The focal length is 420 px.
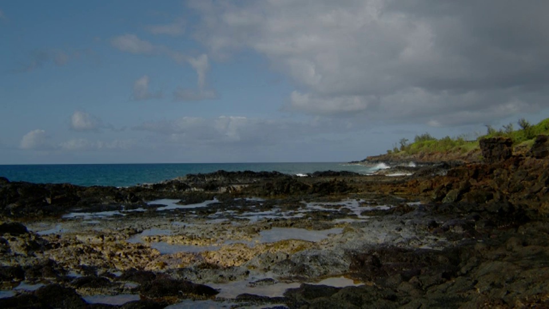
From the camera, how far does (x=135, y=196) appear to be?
28.6 metres

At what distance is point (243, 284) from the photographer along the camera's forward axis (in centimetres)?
911

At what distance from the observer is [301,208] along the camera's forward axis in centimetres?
2322

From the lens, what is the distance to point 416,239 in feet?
42.3

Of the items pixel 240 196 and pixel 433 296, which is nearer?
pixel 433 296

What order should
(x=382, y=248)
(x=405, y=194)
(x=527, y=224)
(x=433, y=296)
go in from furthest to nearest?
(x=405, y=194)
(x=527, y=224)
(x=382, y=248)
(x=433, y=296)

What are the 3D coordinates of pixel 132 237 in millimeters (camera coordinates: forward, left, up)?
(14852, 4983, -2898)

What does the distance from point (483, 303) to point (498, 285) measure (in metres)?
1.66

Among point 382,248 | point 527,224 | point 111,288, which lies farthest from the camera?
point 527,224

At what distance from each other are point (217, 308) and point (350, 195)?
72.7 feet

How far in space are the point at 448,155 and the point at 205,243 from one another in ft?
223

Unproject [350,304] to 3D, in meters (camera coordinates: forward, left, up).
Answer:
(7.02, -1.27, -2.49)

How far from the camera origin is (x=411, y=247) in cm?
1190

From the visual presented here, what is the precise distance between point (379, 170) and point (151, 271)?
54082mm

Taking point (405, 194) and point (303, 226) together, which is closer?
point (303, 226)

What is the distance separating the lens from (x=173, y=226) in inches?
690

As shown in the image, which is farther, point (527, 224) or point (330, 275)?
point (527, 224)

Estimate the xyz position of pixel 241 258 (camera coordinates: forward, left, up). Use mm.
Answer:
(11086, 876, -2717)

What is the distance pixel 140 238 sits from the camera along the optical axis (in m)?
14.5

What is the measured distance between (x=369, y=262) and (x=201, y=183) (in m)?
31.3

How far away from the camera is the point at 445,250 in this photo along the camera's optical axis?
10.7 metres

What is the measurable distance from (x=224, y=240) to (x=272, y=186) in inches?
710

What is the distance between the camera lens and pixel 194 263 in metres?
10.8
